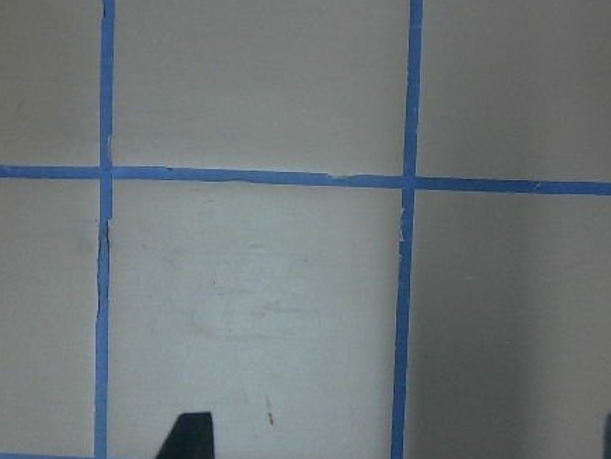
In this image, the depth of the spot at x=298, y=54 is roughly 19.6 inches.
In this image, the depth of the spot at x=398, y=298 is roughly 20.1 inches.
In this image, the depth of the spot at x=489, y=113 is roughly 19.2 inches.
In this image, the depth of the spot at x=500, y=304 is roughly 19.8 inches.
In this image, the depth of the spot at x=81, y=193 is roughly 20.7 inches.
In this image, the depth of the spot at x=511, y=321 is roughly 19.8 inches.
